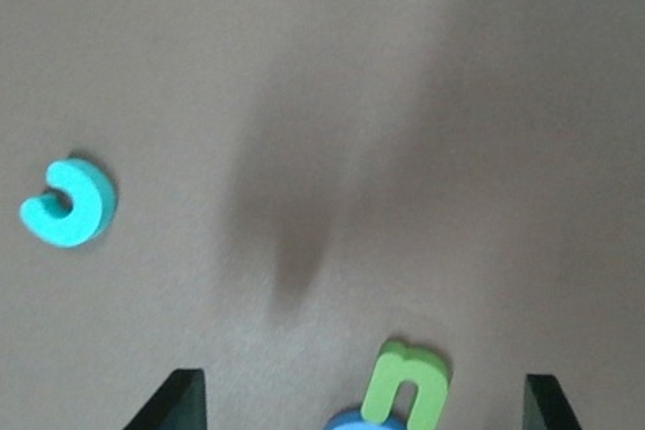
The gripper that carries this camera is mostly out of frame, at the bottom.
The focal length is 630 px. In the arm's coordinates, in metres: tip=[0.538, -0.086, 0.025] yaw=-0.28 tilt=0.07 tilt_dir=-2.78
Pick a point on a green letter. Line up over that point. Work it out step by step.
Green letter: pixel (401, 362)
Where the gripper would land: (374, 371)
Error right in the picture ≈ 0.008 m
Error up in the picture ≈ 0.002 m
Picture right, in the arm's axes = (cos(yaw), sin(yaw)) = (cos(-0.28), sin(-0.28)) = (0.961, -0.276)
Picture up, in the arm's axes = (-sin(yaw), cos(yaw)) = (0.276, 0.961)
Move = error right × picture right + error up × picture up = 0.008 × (0.961, -0.276) + 0.002 × (0.276, 0.961) = (0.008, 0.000) m
New position = tip + move = (0.538, -0.086) + (0.008, 0.000) = (0.546, -0.086) m
Length of the move = √(0.008² + 0.000²) = 0.008 m
Lined up before the move (within 0.02 m)? 0.008 < 0.02, so yes
